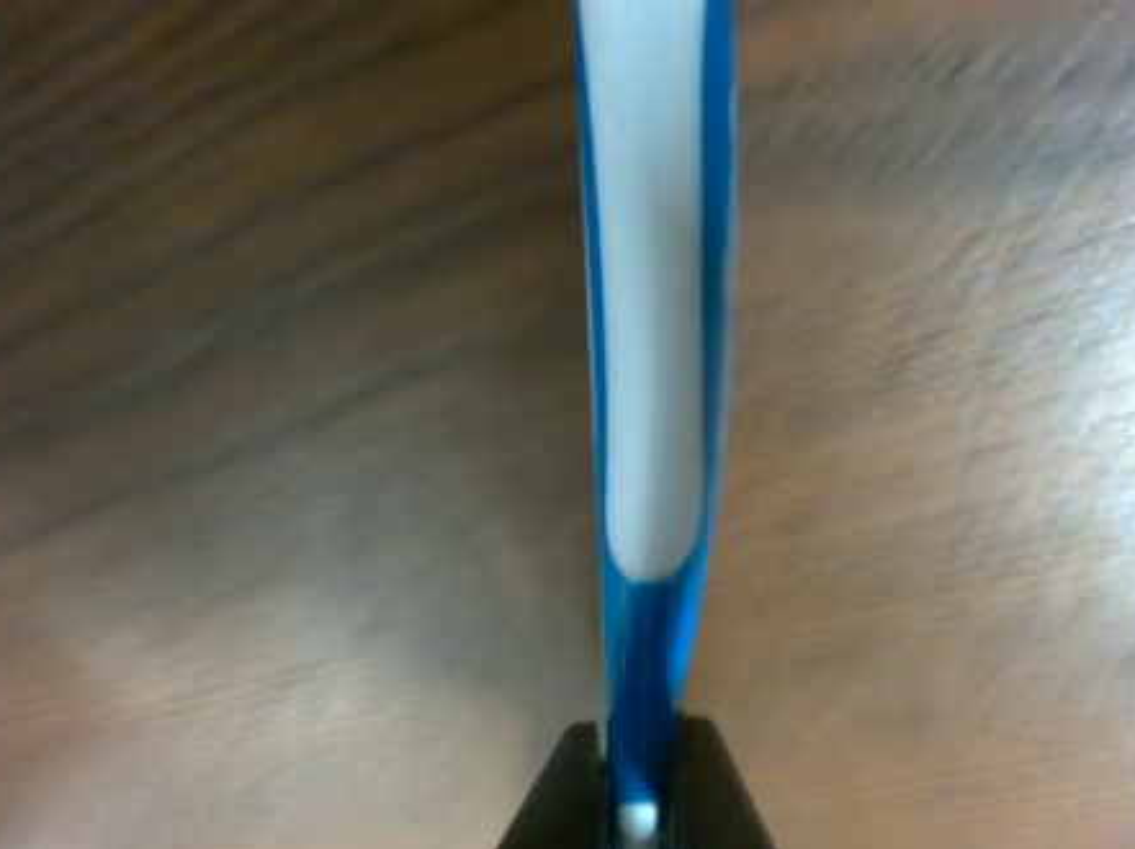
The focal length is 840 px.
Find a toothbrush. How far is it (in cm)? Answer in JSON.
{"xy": [657, 42], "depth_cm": 5.8}
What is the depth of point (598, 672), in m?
0.096
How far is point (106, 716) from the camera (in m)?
0.113
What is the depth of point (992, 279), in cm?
6.5
